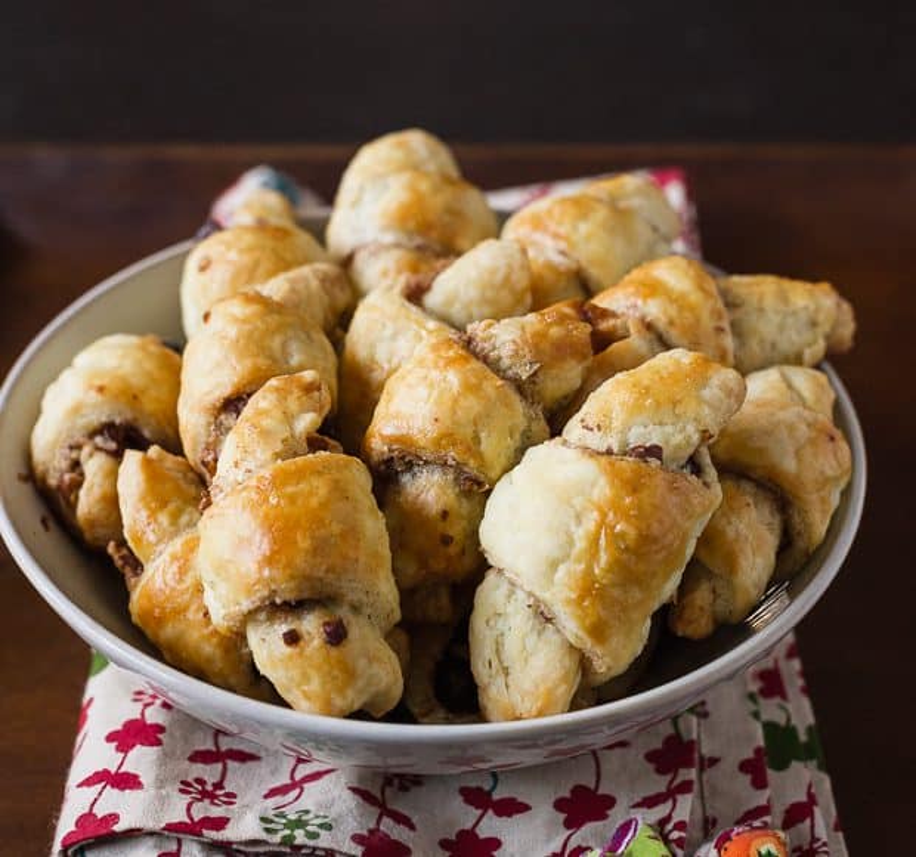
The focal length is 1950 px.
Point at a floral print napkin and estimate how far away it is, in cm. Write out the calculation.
Position in the image: (463, 811)
Endpoints: (67, 782), (817, 741)
Apparent size = sqrt((817 - 67)^2 + (782 - 741)^2) = 751 px
Real size ≈ 16.9 cm
Distance = focal length * real size / apparent size = 1950 * 16.9 / 751 = 43.9 cm
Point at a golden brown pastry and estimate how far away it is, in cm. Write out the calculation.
Position in the image: (597, 535)
Endpoints: (491, 718), (701, 355)
Apparent size = sqrt((701 - 491)^2 + (718 - 355)^2) = 419 px
Real size ≈ 8.5 cm
Distance = focal length * real size / apparent size = 1950 * 8.5 / 419 = 39.6 cm
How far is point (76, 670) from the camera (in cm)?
48.1
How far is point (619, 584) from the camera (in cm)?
39.1
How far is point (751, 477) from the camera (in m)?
0.436
